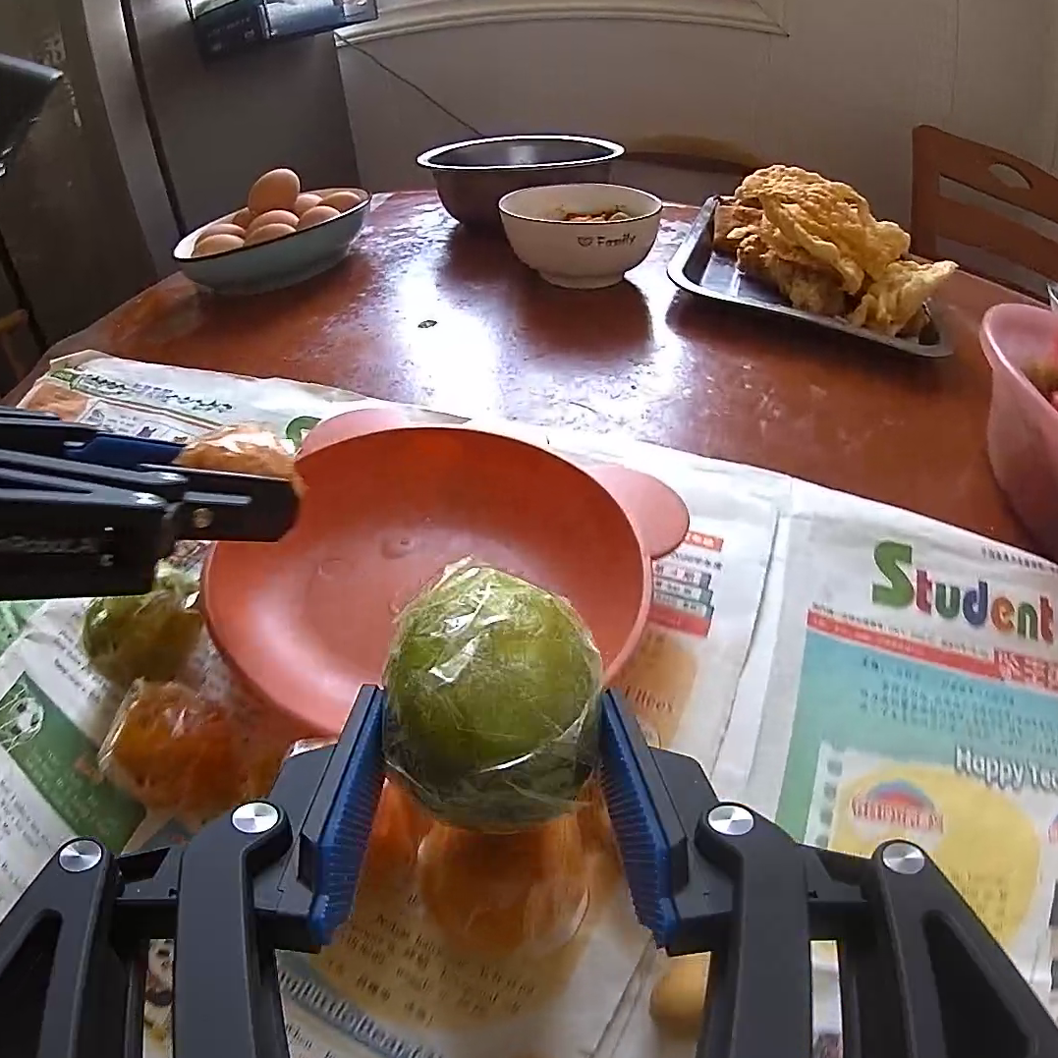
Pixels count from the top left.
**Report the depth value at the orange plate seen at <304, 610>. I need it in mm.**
The camera is 215mm from the orange plate seen at <304, 610>.

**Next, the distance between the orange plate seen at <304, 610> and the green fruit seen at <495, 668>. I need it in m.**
It comes to 0.132m.

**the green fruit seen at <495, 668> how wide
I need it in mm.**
38mm wide.

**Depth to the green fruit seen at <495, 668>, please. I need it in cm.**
Estimated at 10.3cm.

